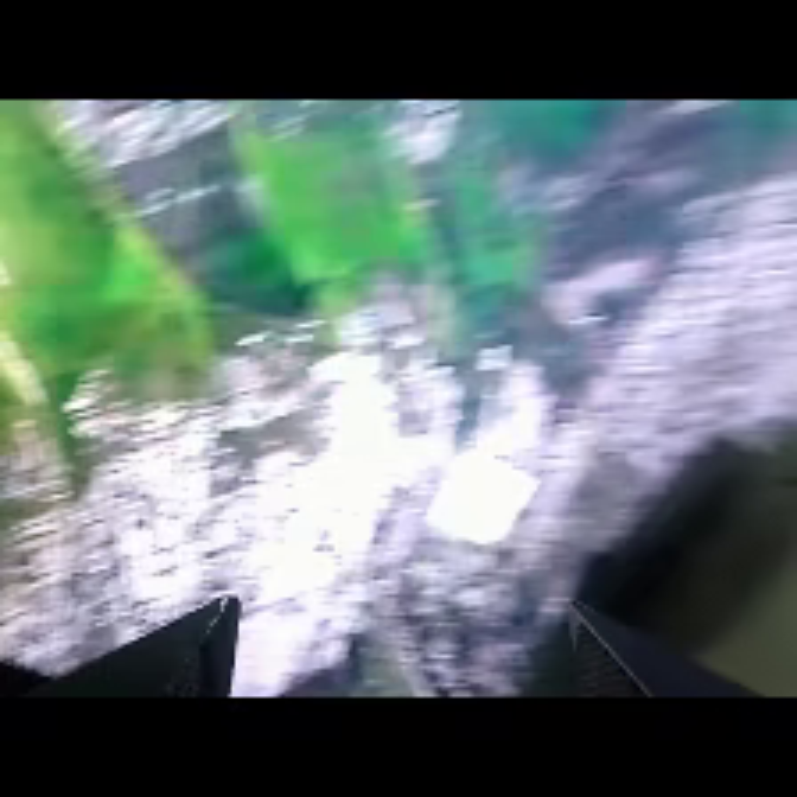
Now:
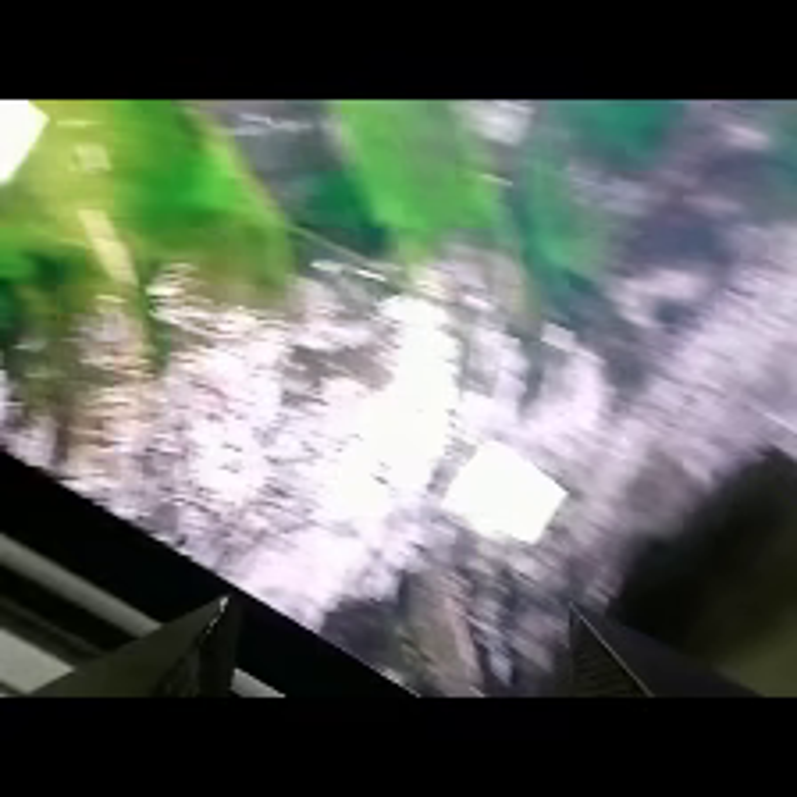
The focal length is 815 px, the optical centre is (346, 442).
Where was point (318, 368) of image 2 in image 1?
[248, 447]
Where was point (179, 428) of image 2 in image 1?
[108, 543]
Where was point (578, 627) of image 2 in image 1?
on the gripper
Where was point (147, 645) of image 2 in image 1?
on the gripper
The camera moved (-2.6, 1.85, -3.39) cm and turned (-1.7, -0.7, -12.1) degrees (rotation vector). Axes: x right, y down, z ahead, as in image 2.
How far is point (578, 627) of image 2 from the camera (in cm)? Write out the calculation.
In image 1: it moves with the camera, so can't triangulate
Estimated depth ≈ 18.3 cm
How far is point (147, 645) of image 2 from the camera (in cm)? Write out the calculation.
In image 1: it moves with the camera, so can't triangulate
Estimated depth ≈ 15.8 cm
